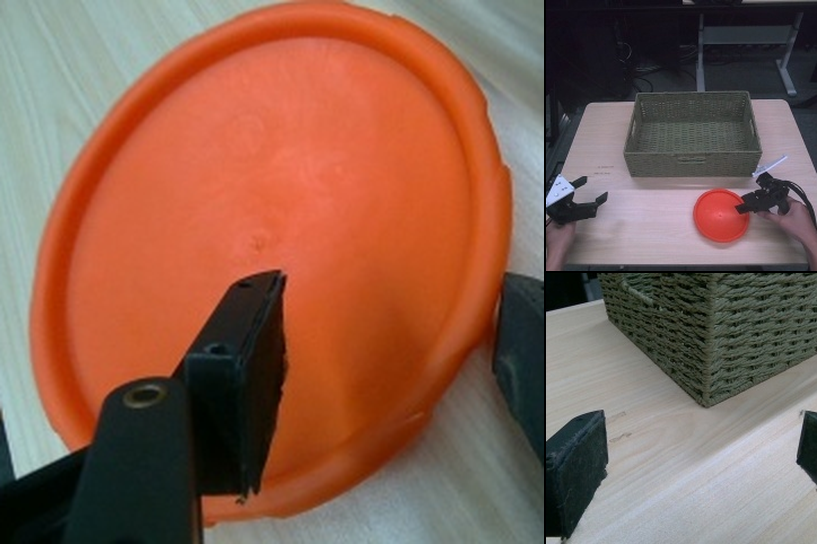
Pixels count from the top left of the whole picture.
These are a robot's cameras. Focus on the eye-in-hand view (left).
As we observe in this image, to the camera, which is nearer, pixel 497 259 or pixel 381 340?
pixel 497 259

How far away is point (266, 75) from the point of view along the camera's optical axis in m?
0.160

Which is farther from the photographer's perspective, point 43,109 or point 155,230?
point 43,109

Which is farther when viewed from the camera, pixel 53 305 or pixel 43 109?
pixel 43 109

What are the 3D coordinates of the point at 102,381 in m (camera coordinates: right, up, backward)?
(-0.050, -0.033, -0.156)

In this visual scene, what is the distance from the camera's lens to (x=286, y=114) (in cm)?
15.5

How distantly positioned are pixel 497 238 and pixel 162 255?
0.366 feet

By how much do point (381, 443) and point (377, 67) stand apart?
100 mm

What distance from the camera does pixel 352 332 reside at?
0.129 meters

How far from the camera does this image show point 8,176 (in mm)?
250

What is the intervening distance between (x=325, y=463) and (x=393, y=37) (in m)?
0.106

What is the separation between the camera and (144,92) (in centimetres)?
18.1

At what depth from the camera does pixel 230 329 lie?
0.079 metres

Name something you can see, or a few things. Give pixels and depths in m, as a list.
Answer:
- orange disc (295, 191): 0.149 m

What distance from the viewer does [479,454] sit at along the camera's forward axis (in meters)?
0.107

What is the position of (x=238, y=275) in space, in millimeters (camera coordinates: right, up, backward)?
(-9, -1, -146)

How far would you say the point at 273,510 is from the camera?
0.328ft

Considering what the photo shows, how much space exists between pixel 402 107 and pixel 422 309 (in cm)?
5.5
